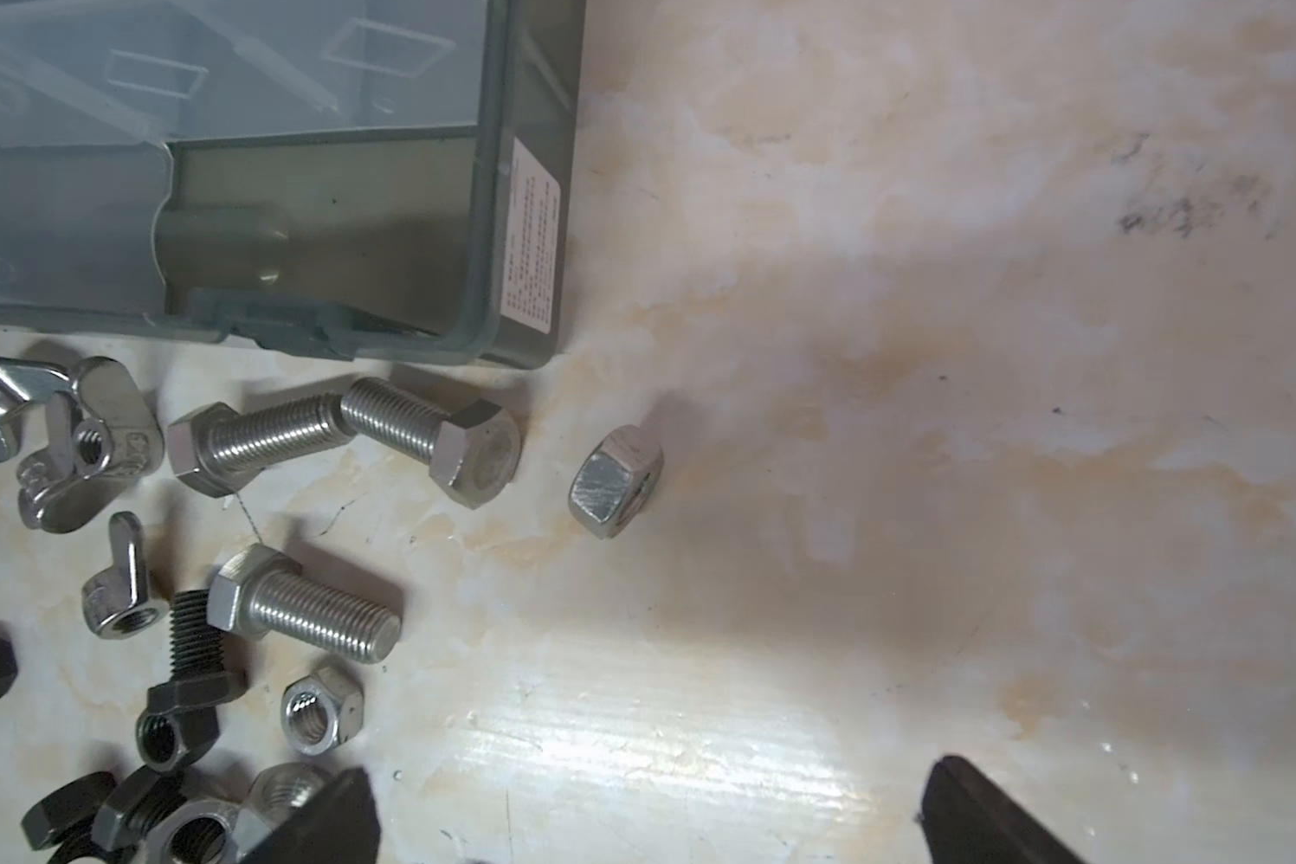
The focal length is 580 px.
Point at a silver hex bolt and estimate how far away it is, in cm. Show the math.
Position in the image: (261, 596)
Edge pixels: (213, 576), (395, 642)
Size in the image = √((395 − 213)² + (642 − 576)²) = 194 px
Physical size ≈ 5.4 cm
Distance = focal length × physical size ÷ size in the image = 580 × 5.4 ÷ 194 = 16.1 cm
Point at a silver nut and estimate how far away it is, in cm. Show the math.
Position in the image: (614, 484)
Edge pixels: (582, 523), (649, 438)
Size in the image = √((649 − 582)² + (523 − 438)²) = 108 px
Physical size ≈ 2.6 cm
Distance = focal length × physical size ÷ size in the image = 580 × 2.6 ÷ 108 = 14.0 cm
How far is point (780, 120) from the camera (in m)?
0.150
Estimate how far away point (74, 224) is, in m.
0.171
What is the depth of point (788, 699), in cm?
15.1
